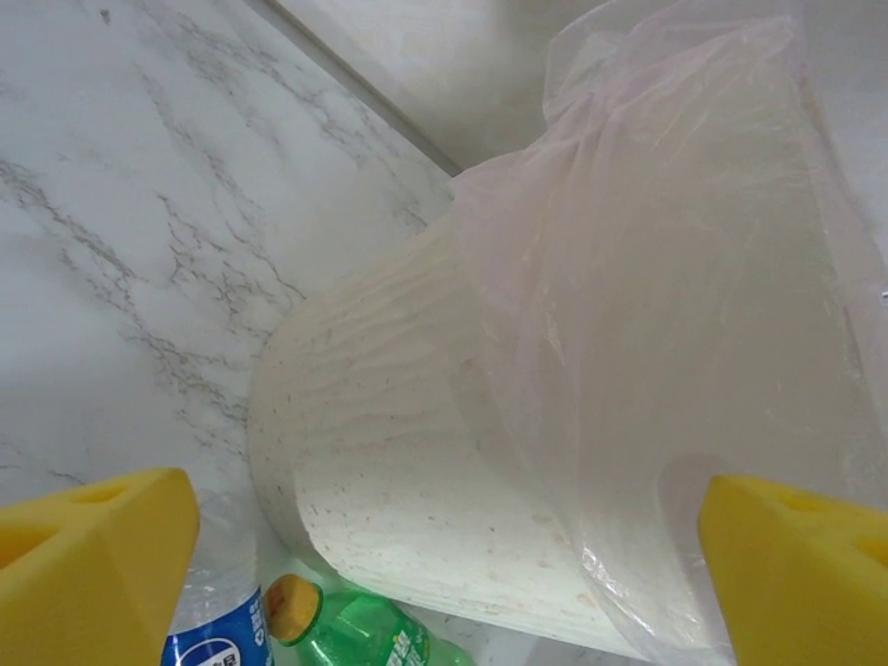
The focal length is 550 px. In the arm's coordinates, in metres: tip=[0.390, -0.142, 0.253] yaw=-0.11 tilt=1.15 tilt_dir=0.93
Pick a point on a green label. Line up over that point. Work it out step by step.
Green label: at (411, 645)
Going straight down, the gripper lands at: (49, 524)
Error right in the image: about 0.175 m
Error up in the image: about -0.058 m
Image right, in the arm's axes = (cos(yaw), sin(yaw)) = (cos(-0.11), sin(-0.11)) = (0.994, -0.110)
Image up, in the arm's axes = (-sin(yaw), cos(yaw)) = (0.110, 0.994)
Move = error right * image right + error up * image up = 0.175 * (0.994, -0.110) + (-0.058) * (0.110, 0.994) = (0.168, -0.077) m
New position = tip + move = (0.390, -0.142) + (0.168, -0.077) = (0.558, -0.219) m
Distance to move = sqrt(0.168^2 + (-0.077)^2) = 0.185 m
Already lined up (within 0.02 m)? 0.185 >= 0.02, so no
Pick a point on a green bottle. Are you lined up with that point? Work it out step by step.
Green bottle: at (350, 627)
Going straight down, the gripper lands at: (49, 524)
Error right in the image: about 0.143 m
Error up in the image: about -0.048 m
Image right, in the arm's axes = (cos(yaw), sin(yaw)) = (cos(-0.11), sin(-0.11)) = (0.994, -0.110)
Image up, in the arm's axes = (-sin(yaw), cos(yaw)) = (0.110, 0.994)
Move = error right * image right + error up * image up = 0.143 * (0.994, -0.110) + (-0.048) * (0.110, 0.994) = (0.137, -0.063) m
New position = tip + move = (0.390, -0.142) + (0.137, -0.063) = (0.527, -0.205) m
Distance to move = sqrt(0.137^2 + (-0.063)^2) = 0.151 m
Lined up (within 0.02 m)? 0.151 >= 0.02, so no
